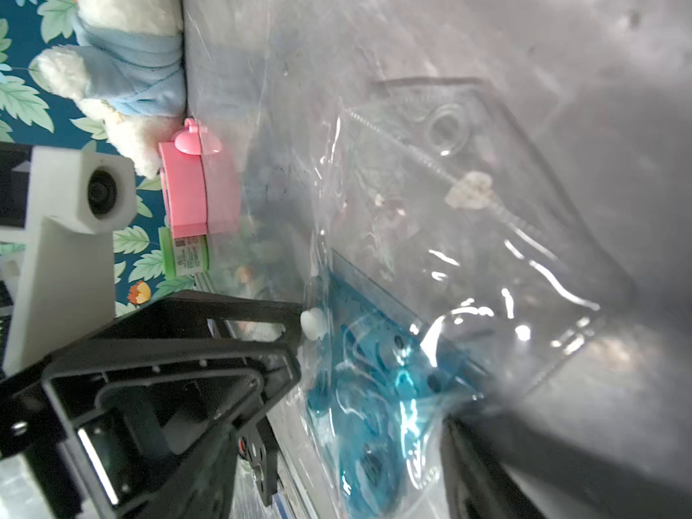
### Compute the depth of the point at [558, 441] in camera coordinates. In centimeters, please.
6.8 cm.

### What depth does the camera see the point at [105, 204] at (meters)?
0.142 m.

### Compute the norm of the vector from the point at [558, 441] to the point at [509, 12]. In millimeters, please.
79 mm.

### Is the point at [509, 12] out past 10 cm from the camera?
No.

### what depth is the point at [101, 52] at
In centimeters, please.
31.9 cm.

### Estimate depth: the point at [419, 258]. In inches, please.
3.6 in.

